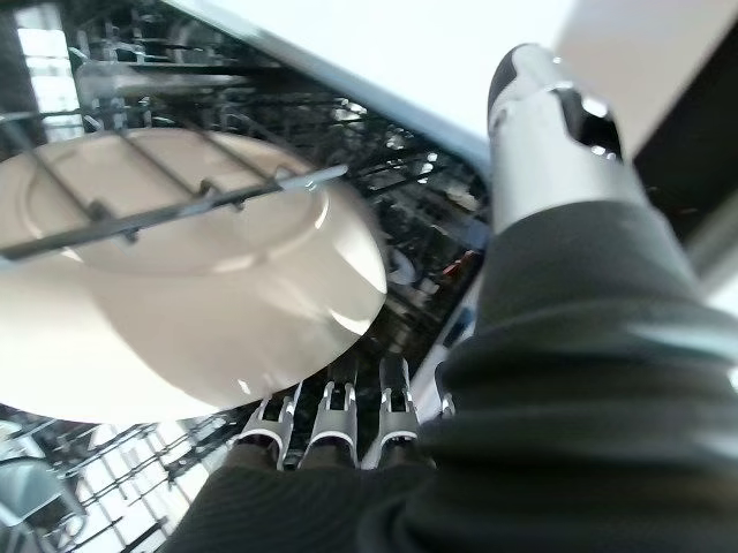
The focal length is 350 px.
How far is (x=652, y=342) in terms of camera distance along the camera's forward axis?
0.149ft

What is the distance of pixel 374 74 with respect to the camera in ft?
0.410

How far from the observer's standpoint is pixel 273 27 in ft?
0.462

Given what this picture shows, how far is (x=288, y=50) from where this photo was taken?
0.469ft

